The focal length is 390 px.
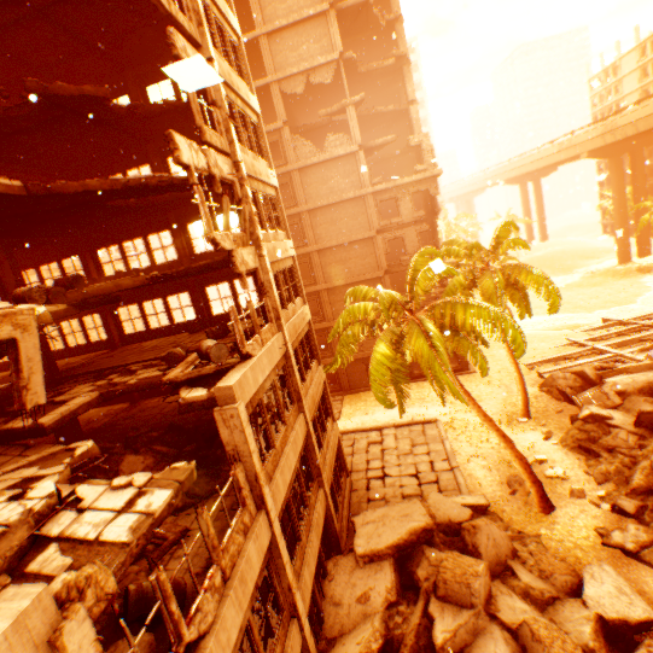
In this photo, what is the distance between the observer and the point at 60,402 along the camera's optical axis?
36.4ft

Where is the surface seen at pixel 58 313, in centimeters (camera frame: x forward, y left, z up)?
(1034, 745, 37)

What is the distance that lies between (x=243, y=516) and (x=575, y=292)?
62.3m

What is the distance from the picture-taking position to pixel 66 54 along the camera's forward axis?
14.0 m

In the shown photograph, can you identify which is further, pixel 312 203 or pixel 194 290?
pixel 312 203

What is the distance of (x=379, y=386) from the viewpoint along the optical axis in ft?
49.6

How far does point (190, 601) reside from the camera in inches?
269

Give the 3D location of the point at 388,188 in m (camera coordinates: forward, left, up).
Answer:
(29.13, -4.52, 10.30)

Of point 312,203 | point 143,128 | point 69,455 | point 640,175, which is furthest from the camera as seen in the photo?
point 640,175

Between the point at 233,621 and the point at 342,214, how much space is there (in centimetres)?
2702

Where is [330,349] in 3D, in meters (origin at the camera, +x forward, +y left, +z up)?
(32.34, -0.21, -1.92)

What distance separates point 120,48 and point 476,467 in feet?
78.1

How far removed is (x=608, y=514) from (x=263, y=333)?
46.4ft

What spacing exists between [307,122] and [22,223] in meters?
32.3

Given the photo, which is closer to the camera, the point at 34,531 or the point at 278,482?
the point at 34,531

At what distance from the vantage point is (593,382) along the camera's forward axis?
24.4 metres

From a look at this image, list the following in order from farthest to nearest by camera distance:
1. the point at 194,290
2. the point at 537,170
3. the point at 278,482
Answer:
the point at 537,170, the point at 194,290, the point at 278,482

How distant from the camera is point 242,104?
46.7ft

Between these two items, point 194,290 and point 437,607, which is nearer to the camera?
point 437,607

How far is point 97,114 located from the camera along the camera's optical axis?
12639 millimetres

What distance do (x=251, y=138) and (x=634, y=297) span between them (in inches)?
2055

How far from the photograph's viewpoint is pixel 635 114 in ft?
154

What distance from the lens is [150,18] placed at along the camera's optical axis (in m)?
13.4
